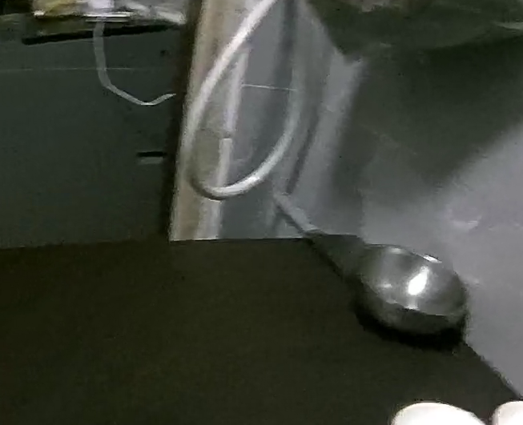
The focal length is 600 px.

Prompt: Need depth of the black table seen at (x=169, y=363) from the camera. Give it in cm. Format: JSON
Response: {"result_cm": 49.1}

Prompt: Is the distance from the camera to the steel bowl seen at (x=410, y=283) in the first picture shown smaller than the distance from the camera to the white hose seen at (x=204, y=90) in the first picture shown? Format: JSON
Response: {"result": true}

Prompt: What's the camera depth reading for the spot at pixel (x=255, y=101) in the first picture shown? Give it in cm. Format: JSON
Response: {"result_cm": 93.4}

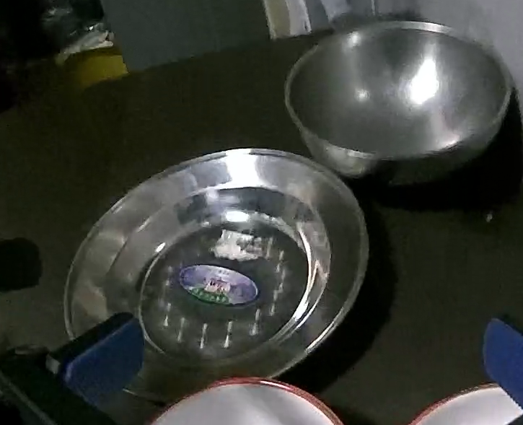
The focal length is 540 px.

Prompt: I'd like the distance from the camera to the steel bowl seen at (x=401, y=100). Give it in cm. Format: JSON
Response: {"result_cm": 31.2}

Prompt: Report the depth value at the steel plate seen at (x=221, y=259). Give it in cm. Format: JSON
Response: {"result_cm": 29.4}

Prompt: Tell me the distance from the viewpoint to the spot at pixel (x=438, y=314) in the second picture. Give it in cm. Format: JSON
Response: {"result_cm": 23.7}

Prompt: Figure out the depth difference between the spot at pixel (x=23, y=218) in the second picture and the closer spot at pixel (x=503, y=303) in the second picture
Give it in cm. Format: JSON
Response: {"result_cm": 14.0}

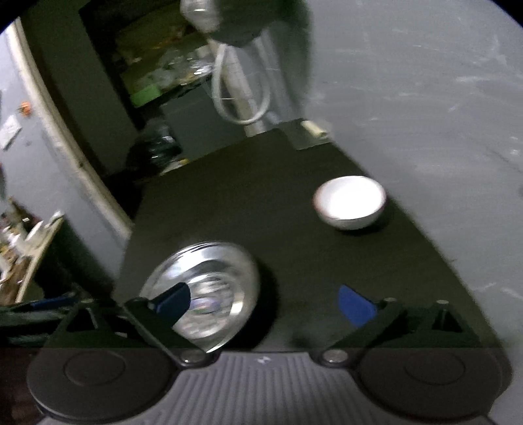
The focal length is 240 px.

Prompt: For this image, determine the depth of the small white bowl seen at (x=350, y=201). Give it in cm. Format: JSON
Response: {"result_cm": 30.5}

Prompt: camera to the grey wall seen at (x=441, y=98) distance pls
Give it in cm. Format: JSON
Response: {"result_cm": 15.0}

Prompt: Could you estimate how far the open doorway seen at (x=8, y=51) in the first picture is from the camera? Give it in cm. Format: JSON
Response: {"result_cm": 110.7}

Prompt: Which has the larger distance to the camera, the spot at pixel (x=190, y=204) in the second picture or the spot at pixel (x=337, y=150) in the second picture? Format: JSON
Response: {"result": "spot at pixel (x=190, y=204) in the second picture"}

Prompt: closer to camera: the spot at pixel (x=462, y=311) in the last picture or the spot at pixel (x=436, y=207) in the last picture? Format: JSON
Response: {"result": "spot at pixel (x=462, y=311) in the last picture"}

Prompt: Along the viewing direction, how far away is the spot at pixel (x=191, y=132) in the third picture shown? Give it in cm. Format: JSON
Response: {"result_cm": 118.9}

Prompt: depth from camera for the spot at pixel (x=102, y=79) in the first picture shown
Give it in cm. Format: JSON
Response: {"result_cm": 121.1}

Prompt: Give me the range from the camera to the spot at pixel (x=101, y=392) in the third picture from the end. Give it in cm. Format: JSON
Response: {"result_cm": 44.4}

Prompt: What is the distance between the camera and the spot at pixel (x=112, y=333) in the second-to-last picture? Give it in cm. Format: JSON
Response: {"result_cm": 11.5}

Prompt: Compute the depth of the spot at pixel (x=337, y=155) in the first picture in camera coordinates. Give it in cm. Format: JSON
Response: {"result_cm": 85.0}

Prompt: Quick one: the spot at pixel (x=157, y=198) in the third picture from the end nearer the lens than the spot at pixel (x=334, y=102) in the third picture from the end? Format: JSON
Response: {"result": false}

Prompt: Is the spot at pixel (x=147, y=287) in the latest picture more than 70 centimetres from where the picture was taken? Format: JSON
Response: {"result": false}

